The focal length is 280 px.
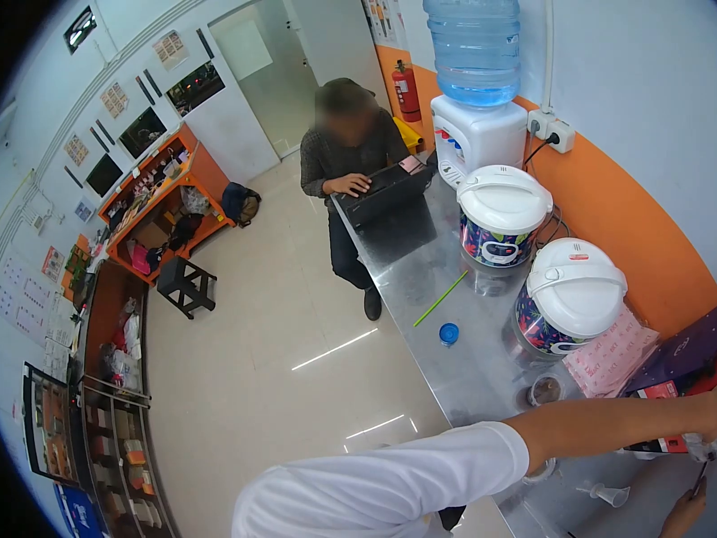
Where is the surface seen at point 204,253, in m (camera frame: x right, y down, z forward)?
(-1.616, -0.157, 2.540)

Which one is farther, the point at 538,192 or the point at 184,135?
the point at 184,135

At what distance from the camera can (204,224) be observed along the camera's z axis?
8.031 feet

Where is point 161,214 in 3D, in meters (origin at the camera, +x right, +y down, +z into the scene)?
(-2.233, -0.607, 2.460)

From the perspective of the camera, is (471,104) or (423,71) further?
(423,71)

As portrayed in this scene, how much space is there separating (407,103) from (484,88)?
796 mm

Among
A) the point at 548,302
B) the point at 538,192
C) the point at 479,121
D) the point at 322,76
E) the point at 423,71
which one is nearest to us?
the point at 548,302

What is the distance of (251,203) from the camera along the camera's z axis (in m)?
2.390

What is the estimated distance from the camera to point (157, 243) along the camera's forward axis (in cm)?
254.7

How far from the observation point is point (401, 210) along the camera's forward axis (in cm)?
90.6

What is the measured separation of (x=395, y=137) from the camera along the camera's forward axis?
3.905ft

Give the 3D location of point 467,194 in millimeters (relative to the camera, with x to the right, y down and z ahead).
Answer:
(285, -201, 671)

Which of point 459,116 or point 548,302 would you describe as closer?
point 548,302

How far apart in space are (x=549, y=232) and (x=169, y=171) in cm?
269.4

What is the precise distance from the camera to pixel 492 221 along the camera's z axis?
62.9 centimetres

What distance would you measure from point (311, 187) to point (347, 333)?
3.137ft

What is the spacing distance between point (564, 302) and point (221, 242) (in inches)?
109.86

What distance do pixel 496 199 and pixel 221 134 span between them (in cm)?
252.2

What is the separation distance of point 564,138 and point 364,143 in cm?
84.4

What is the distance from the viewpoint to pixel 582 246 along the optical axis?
0.489m

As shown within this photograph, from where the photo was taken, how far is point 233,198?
2.304 m

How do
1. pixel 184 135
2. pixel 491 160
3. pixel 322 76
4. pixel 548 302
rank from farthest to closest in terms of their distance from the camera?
1. pixel 184 135
2. pixel 322 76
3. pixel 491 160
4. pixel 548 302

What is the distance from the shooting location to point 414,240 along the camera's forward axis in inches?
36.54
